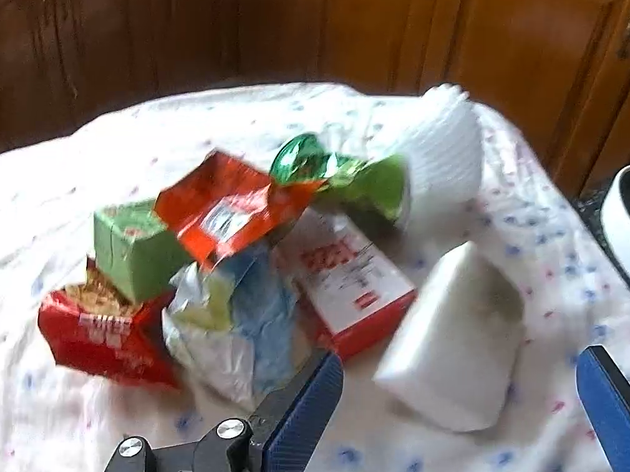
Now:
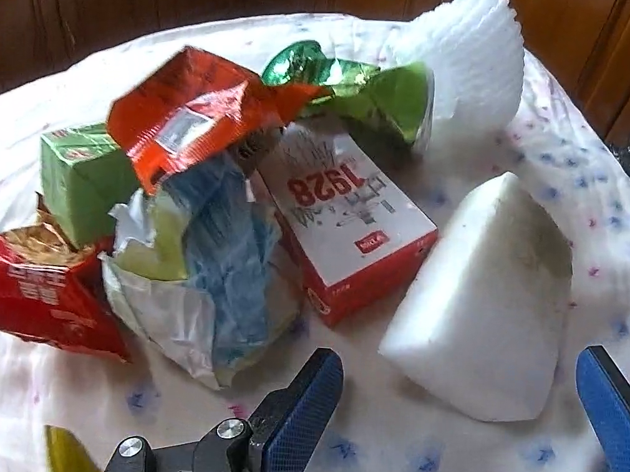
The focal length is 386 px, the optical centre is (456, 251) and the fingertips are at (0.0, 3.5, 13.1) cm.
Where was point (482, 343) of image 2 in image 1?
[447, 372]
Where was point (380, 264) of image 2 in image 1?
[372, 316]
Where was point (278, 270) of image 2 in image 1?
[297, 323]
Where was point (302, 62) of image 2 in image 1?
[304, 157]
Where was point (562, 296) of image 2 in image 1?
[515, 336]
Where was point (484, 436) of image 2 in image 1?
[456, 444]
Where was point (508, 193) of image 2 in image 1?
[466, 260]
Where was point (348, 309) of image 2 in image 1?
[350, 351]
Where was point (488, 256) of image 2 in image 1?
[450, 310]
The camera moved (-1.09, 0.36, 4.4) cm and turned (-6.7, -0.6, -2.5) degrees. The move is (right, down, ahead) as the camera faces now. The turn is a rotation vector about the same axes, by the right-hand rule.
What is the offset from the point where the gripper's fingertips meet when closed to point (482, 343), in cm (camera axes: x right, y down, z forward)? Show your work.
In image 1: (447, 372)
Lens distortion: small
Without the rotation = (447, 372) rotated by (6.7, 0.6, 2.5) degrees = (447, 324)
Shift in x = 447 - 482 = -35 px
Pixels from centre = 447 - 456 = -9 px
Depth = (focal length * move right - pixels from centre * move ahead) / shift = (386 * (-1.09) - (-9) * 4.4) / (-35) = (-420.74 - (-39.6)) / (-35) = -381.14 / (-35) = 10.9 cm
Right of the camera = (x - centre x) * depth / focal length = (482 - 456) * 10.9 / 386 = 0.7 cm
Down from the camera = (y - centre y) * depth / focal length = (343 - 251) * 10.9 / 386 = 2.6 cm
Offset = (right, down, depth) - fingertips = (0.7, 2.6, 10.9) - (0.0, 3.5, 13.1) = (0.7, -0.9, -2.2) cm
Between the fingers? maybe
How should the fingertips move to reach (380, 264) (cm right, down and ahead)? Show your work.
In image 1: (372, 316)
Lens distortion: small
Without the rotation = (372, 316) rotated by (6.7, 0.6, 2.5) degrees = (375, 267)
Shift in x = 375 - 380 = -5 px, too small to triangulate
Estimated depth ~ 12.3 cm
Right of the camera = (x - centre x) * depth / focal length = (380 - 456) * 12.3 / 386 = -2.4 cm
Down from the camera = (y - centre y) * depth / focal length = (264 - 251) * 12.3 / 386 = 0.4 cm
Offset = (right, down, depth) - fingertips = (-2.4, 0.4, 12.3) - (0.0, 3.5, 13.1) = (-2.4, -3.1, -0.8) cm
Between the fingers? no
